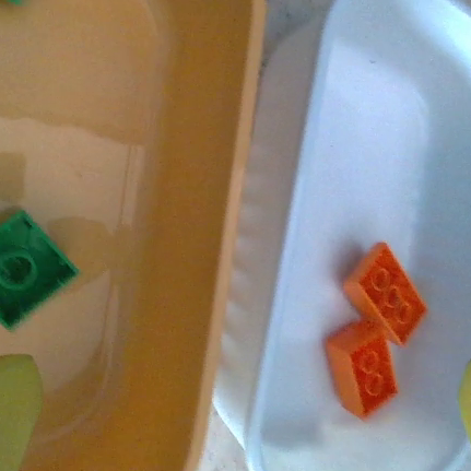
fingertips—the green brick located at <11, 269> distance in centimeters? -> About 10.7 centimeters.
